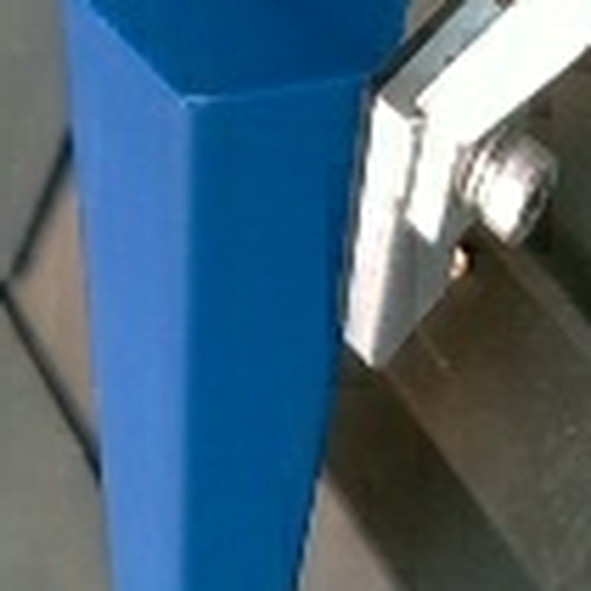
How far does the camera sit from the point at [520, 576]? 32.5 centimeters.
So is the point at [571, 30] further from the camera than 4 centimeters, would you say? Answer yes or no. Yes.
Does the point at [419, 160] or the point at [503, 531] sit farther from the camera? The point at [503, 531].
How far back from the lens is the point at [36, 137]? 45.1 centimeters.
Work out whether the point at [166, 154] or the point at [464, 334] is the more distant one. The point at [464, 334].
